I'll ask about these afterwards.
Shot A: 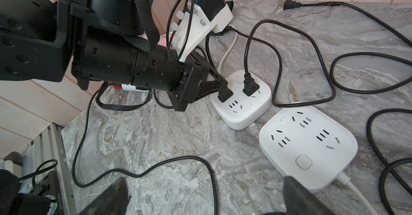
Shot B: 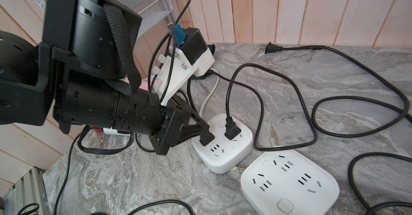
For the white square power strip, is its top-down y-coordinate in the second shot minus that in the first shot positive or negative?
positive
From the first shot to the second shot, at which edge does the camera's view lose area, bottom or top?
bottom
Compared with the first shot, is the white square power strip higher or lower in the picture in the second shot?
lower
